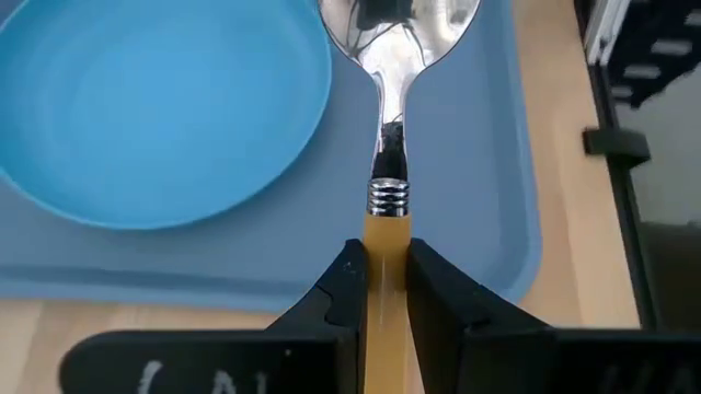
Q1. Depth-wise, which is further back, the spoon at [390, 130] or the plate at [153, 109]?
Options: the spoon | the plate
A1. the plate

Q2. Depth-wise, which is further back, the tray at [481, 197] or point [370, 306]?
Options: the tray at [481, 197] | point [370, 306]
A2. the tray at [481, 197]

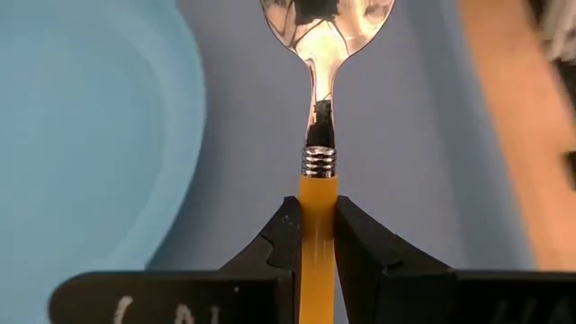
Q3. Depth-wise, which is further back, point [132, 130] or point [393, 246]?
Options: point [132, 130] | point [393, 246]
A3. point [132, 130]

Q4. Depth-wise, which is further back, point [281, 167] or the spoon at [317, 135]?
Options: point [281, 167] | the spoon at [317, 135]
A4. point [281, 167]

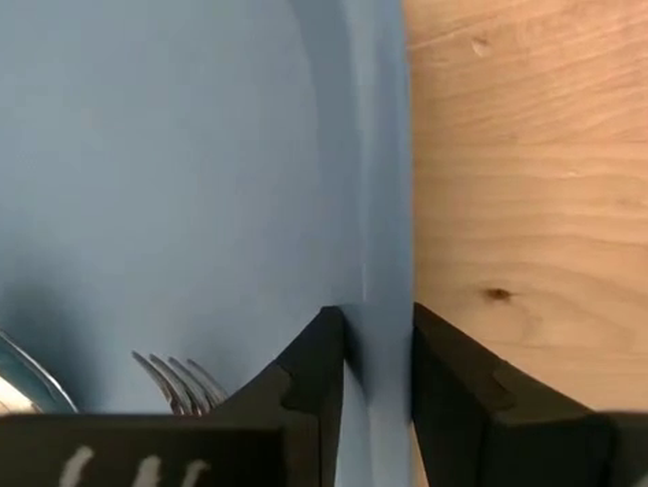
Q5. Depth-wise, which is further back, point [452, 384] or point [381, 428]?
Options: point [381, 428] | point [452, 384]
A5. point [381, 428]

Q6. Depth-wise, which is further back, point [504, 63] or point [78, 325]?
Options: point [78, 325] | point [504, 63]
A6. point [78, 325]

